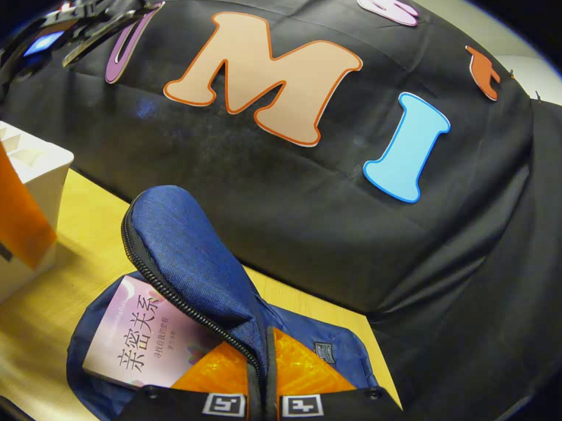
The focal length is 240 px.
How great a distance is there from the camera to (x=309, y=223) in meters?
0.54

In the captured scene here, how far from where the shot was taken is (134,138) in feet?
1.60

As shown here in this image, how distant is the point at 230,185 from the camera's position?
0.52m

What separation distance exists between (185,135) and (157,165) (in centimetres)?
11.2

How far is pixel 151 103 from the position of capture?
45.9cm

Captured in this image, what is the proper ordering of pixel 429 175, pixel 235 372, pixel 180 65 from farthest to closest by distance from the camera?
pixel 429 175 → pixel 180 65 → pixel 235 372

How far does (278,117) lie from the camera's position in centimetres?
47.0

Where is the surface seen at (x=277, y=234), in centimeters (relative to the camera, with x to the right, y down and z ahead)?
(-0.8, 6.5, 55.1)

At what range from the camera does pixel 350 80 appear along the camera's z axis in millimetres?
440

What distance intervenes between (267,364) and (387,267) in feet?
1.89

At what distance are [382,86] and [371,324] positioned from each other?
0.76 m

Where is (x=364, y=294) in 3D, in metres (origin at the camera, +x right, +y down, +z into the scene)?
(0.242, 0.265, 0.594)

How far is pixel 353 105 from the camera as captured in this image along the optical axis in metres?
0.46

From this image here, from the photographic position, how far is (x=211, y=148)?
0.50m

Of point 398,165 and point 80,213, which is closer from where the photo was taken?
point 80,213

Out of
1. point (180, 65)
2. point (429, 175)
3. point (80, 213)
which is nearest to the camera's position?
point (80, 213)

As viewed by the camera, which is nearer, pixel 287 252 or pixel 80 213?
pixel 80 213

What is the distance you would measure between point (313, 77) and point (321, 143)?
0.580 ft

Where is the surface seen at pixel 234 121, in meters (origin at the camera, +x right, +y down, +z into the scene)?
(-0.100, -0.225, 0.476)

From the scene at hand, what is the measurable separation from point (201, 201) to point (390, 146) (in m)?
0.47

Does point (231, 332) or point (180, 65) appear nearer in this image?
point (231, 332)

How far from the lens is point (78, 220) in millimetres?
341

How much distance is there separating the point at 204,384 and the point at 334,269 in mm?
546
